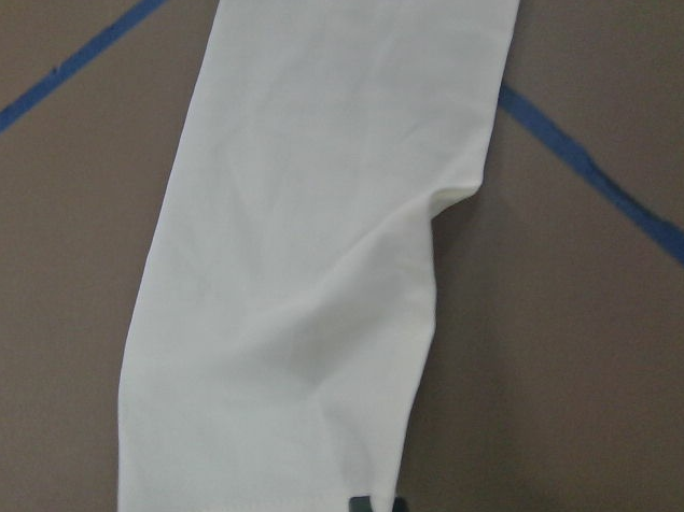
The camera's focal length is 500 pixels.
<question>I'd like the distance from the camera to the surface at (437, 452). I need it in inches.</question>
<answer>Depth: 6.9 in.</answer>
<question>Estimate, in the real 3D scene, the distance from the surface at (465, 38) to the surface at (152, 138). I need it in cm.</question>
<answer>Around 14.5 cm.</answer>
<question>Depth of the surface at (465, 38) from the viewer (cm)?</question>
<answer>Close to 21.7 cm.</answer>
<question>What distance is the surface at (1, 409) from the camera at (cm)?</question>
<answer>Estimated at 19.7 cm.</answer>
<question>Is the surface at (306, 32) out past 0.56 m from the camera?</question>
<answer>nope</answer>
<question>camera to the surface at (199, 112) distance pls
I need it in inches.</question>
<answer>Estimated at 8.9 in.</answer>
